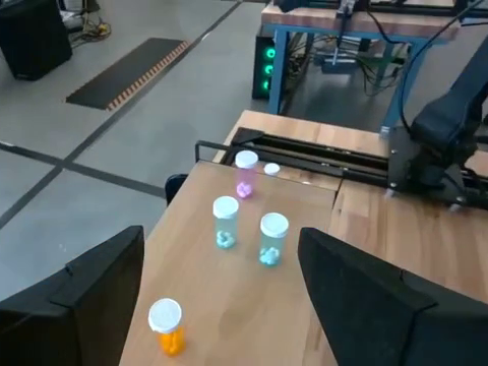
(1) narrower than 5 cm, the white cap at pixel x=166, y=311?
Solution: Yes
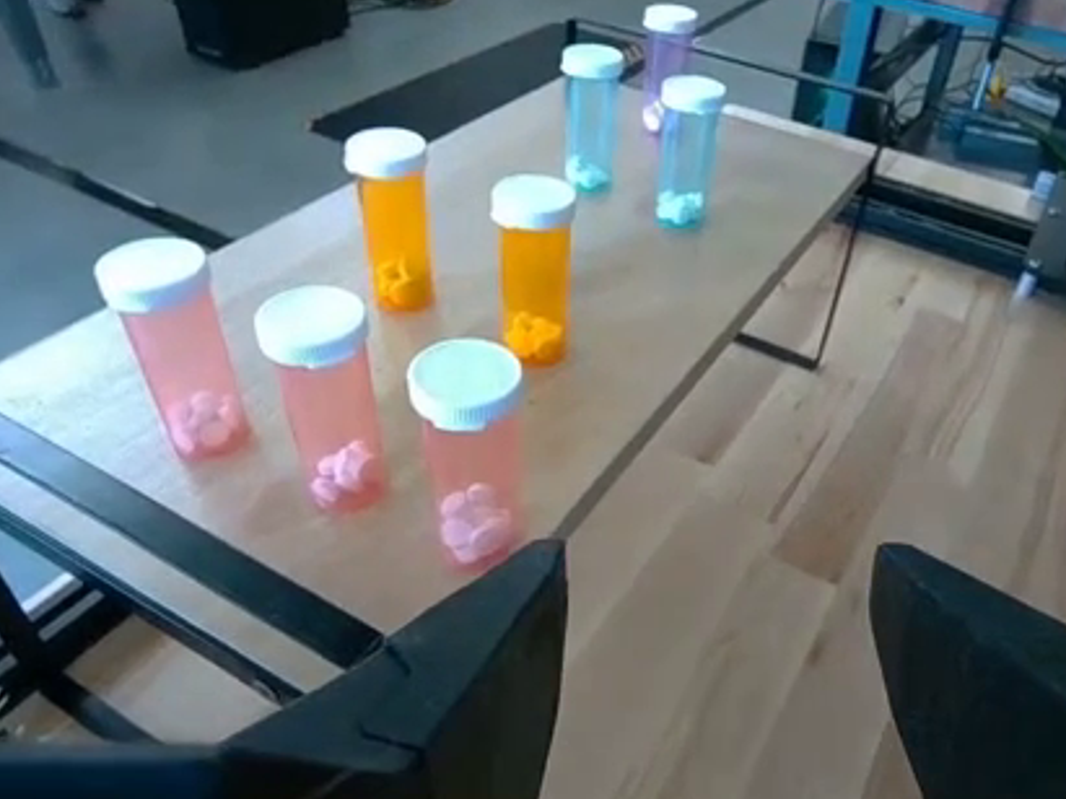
(2) narrower than 4 cm, the pink bottle at pixel x=309, y=317?
Solution: Yes
